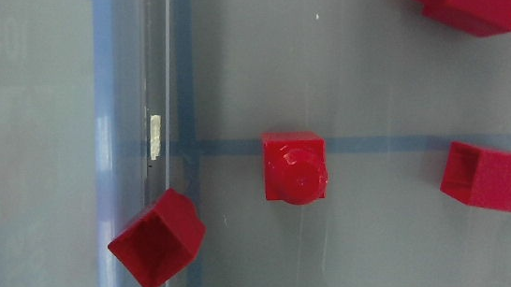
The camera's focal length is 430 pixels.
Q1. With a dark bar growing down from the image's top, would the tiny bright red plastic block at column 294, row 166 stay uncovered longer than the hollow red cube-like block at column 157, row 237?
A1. No

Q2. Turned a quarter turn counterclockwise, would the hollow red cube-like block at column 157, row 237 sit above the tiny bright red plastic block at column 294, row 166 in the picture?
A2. No

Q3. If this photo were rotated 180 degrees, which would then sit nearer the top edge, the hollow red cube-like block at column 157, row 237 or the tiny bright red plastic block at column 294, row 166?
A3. The hollow red cube-like block

